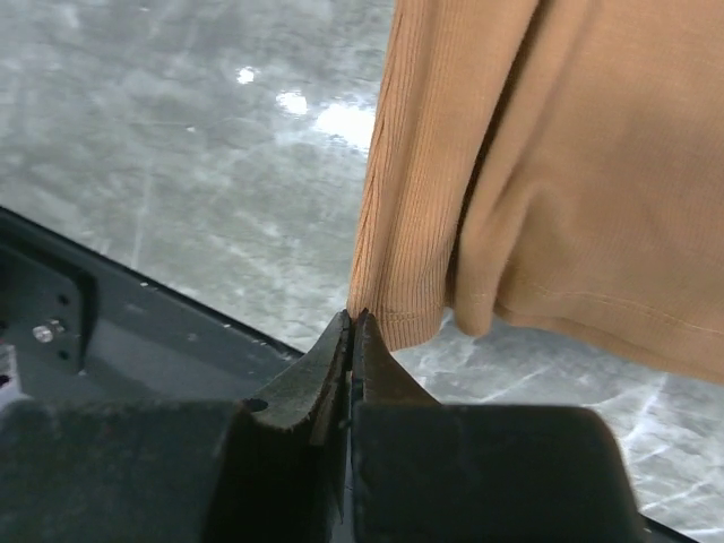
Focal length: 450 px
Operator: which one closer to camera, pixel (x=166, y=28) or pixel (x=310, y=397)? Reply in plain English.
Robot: Pixel (x=166, y=28) and pixel (x=310, y=397) differ in depth, and the closer of them is pixel (x=310, y=397).
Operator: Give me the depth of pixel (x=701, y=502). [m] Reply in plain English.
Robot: From the lens, pixel (x=701, y=502) is about 0.188 m away.
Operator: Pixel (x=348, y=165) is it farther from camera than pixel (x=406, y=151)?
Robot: Yes
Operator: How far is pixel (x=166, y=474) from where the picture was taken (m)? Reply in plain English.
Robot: The picture puts pixel (x=166, y=474) at a depth of 0.031 m.
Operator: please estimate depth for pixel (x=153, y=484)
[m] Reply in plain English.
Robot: From where the picture was taken, pixel (x=153, y=484) is about 0.030 m away.
